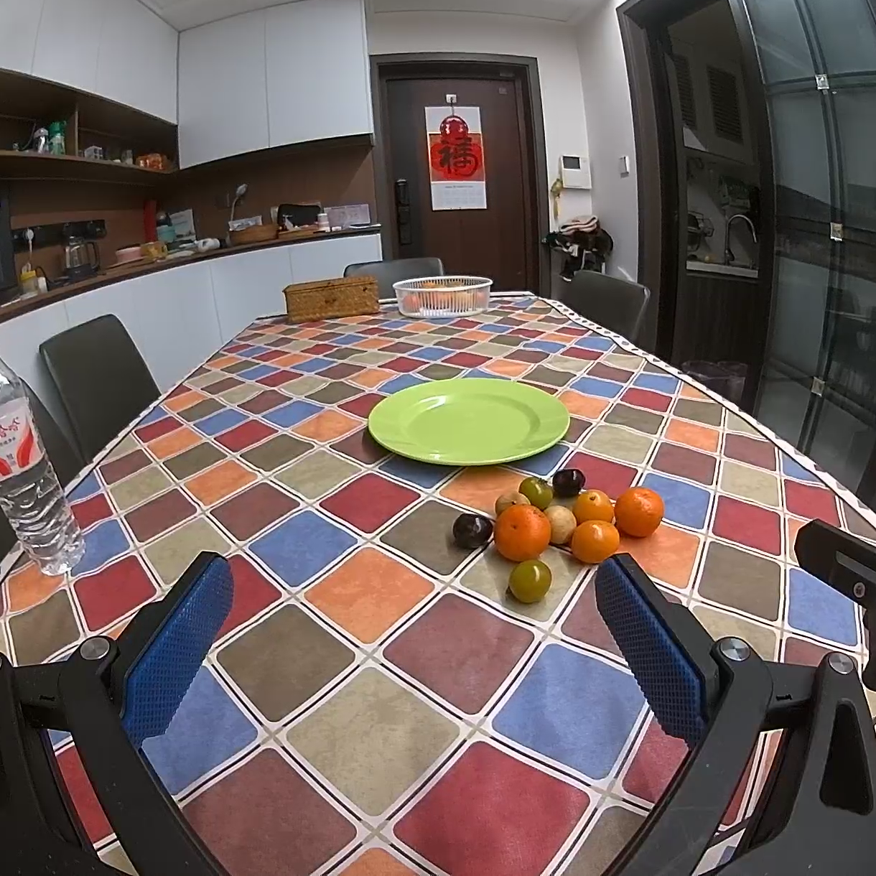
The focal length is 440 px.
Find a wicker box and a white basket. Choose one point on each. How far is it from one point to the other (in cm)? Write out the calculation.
Wicker box: at (317, 300), depth ≈ 112.4 cm
White basket: at (429, 297), depth ≈ 104.4 cm
Offset across the image ≈ 29.4 cm
Depth offset = 112.4 - 104.4 = 8.0 cm
Straight-line distance = √(offset across the image² + depth offset²) = √(29.4² + 8.0²) = 30.5 cm
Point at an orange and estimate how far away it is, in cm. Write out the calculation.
Position in the image: (520, 527)
Opposite edges: (494, 533), (551, 533)
Span in pixels = 551 - 494 = 57 px
True span ≈ 3.9 cm
Depth = focal length × true span / span in pixels = 440 × 3.9 / 57 = 30.1 cm
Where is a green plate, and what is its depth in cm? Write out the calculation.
Position in the image: (469, 420)
Opposite edges: (368, 422), (569, 422)
Span in pixels = 569 - 368 = 201 px
True span ≈ 21.5 cm
Depth = focal length × true span / span in pixels = 440 × 21.5 / 201 = 47.1 cm
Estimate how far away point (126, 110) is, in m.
1.189
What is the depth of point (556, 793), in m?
0.144
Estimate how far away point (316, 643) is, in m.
0.242
